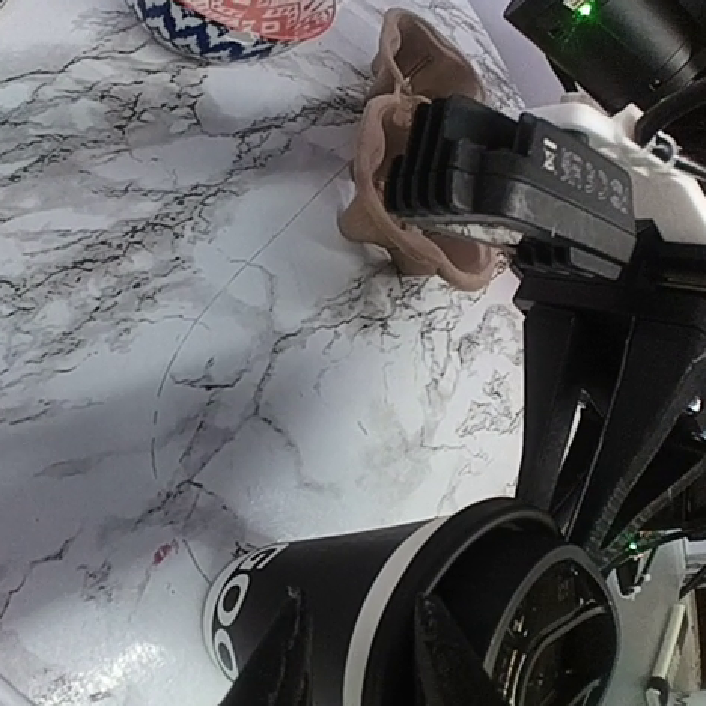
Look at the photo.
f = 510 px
Compute the left/right, up/down and forward/back components of the move to the brown cup carrier, in the hand frame.
Right 4.3 cm, up 14.1 cm and forward 32.4 cm.
Side offset from my fingertips to the patterned bowl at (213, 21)?
Left 5.9 cm.
Given the gripper's current pointing direction, how far ahead of the fingertips is the patterned bowl?
Roughly 14.4 cm.
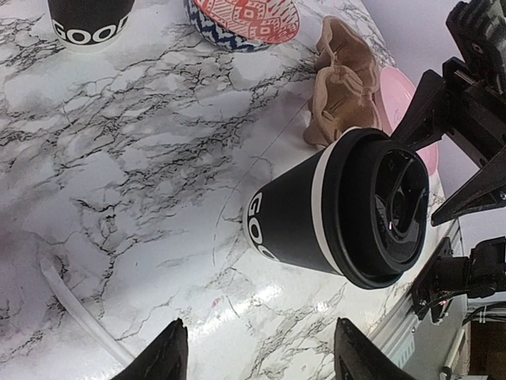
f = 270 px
Compute the left/right, up/down and forward/back components of the move to the brown cup carrier, in the hand frame.
Right 9.4 cm, up 6.3 cm and forward 24.0 cm.
Side offset from my fingertips to the red patterned bowl at (269, 21)?
Right 1.1 cm.
Given the gripper's current pointing direction, how far ahead of the fingertips is the red patterned bowl at (269, 21)?
Roughly 23.3 cm.
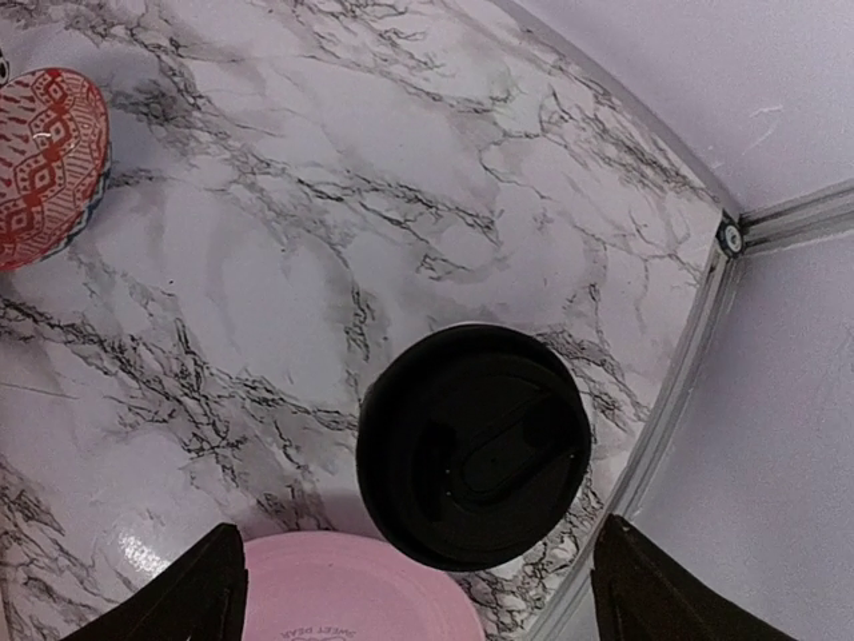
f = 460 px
Side offset from my fingertips to the glossy black plastic lid?
Right 1.7 cm.
Given the gripper's current pointing direction, how far ahead of the fingertips is the glossy black plastic lid?
Roughly 4.7 cm.
